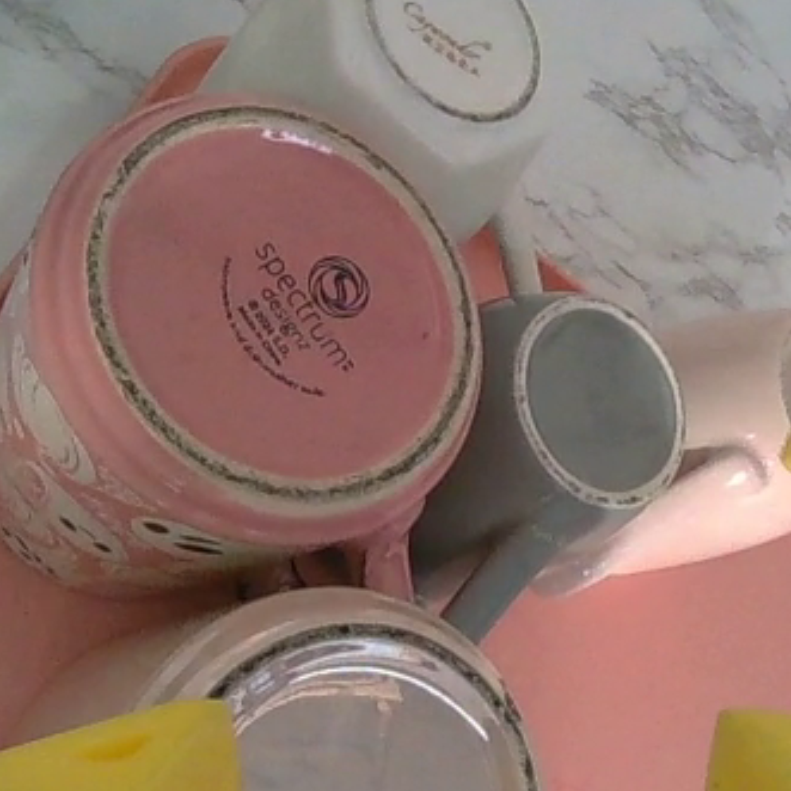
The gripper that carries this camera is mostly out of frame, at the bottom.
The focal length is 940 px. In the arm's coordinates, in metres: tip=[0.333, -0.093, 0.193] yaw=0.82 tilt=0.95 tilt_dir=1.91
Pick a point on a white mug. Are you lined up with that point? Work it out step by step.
White mug: at (393, 34)
Going straight down, the gripper lands at: (256, 743)
Error right in the picture: about 0.018 m
Error up in the picture: about 0.144 m
Picture right, in the arm's axes = (cos(yaw), sin(yaw)) = (cos(0.82), sin(0.82)) = (0.682, 0.731)
Picture up, in the arm's axes = (-sin(yaw), cos(yaw)) = (-0.731, 0.682)
Move = error right * picture right + error up * picture up = 0.018 * (0.682, 0.731) + 0.144 * (-0.731, 0.682) = (-0.093, 0.111) m
New position = tip + move = (0.333, -0.093) + (-0.093, 0.111) = (0.240, 0.018) m
Length of the move = sqrt((-0.093)^2 + 0.111^2) = 0.145 m
Lined up (within 0.02 m)? 0.145 >= 0.02, so no
